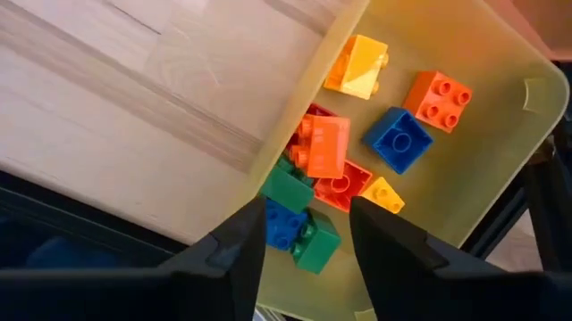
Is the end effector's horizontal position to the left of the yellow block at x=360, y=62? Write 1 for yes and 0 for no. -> 1
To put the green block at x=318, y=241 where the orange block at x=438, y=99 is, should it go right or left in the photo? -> Right
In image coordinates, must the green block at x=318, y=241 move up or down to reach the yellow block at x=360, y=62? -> Up
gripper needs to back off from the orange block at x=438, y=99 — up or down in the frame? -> Down
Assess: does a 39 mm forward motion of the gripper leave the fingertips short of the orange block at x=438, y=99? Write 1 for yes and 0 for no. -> 1
